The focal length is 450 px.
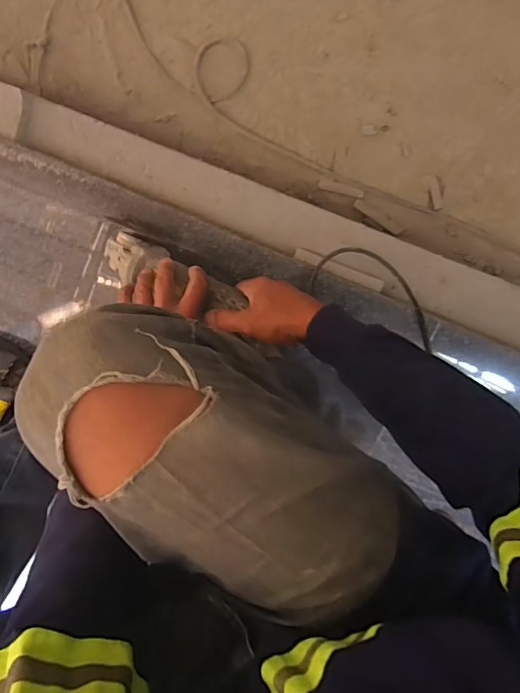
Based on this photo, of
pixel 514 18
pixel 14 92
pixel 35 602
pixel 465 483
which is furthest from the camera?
pixel 514 18

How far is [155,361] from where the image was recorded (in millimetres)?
300

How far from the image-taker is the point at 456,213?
2.801 ft

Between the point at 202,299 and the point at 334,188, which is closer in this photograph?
the point at 202,299

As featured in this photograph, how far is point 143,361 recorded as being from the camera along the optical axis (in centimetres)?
29.7

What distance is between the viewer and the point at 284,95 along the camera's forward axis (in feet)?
2.55

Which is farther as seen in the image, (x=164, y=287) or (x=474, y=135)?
(x=474, y=135)

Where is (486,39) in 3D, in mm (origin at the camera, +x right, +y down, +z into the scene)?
(382, -530, 776)

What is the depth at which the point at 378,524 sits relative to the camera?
1.230 ft

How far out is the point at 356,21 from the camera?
756 millimetres

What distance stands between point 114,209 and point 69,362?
43.1cm

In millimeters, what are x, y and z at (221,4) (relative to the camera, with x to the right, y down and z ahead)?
(-69, -603, 741)

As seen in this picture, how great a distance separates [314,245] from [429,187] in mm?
277

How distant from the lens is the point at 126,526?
1.060ft

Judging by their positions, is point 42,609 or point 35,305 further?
point 35,305

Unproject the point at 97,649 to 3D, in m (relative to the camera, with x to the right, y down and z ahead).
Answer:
(-0.115, 0.207, 0.324)

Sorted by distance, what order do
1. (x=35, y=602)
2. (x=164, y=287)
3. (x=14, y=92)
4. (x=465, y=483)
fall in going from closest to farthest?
(x=35, y=602)
(x=465, y=483)
(x=164, y=287)
(x=14, y=92)

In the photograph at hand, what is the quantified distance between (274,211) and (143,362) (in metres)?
0.47

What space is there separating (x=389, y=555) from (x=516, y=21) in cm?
89.3

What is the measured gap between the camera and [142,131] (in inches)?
31.00

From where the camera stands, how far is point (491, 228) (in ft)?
2.87

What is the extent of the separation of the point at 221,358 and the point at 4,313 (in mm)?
509
